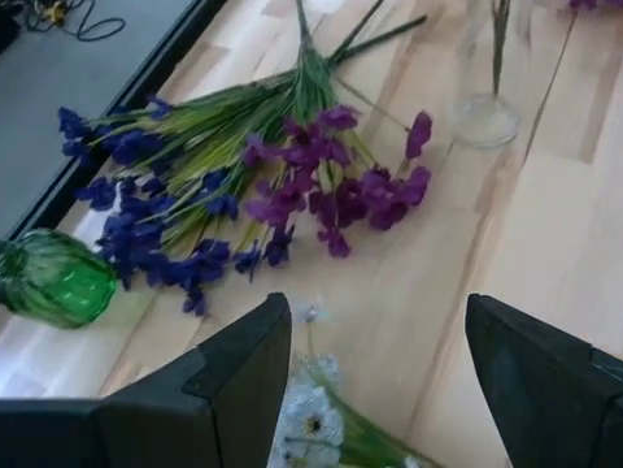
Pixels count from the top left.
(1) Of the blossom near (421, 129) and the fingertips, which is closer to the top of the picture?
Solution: the blossom near (421, 129)
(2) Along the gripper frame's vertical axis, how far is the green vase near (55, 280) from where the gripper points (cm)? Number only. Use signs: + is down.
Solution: 7.5
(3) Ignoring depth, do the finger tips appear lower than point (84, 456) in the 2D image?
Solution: no
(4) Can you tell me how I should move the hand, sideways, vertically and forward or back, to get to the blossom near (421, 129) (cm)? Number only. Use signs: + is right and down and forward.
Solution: 4.8, -2.4, 22.9
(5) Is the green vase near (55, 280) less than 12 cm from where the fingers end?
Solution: no
